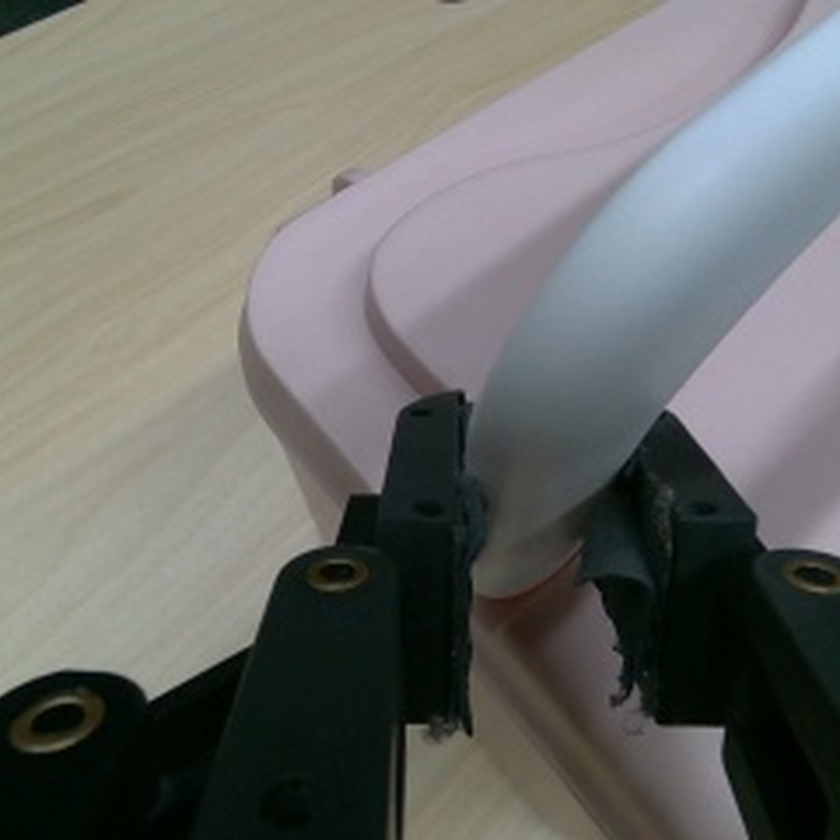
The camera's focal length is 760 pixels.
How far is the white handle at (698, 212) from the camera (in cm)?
7.8
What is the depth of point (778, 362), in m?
0.169
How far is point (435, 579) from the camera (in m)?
0.078
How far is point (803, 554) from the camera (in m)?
0.076
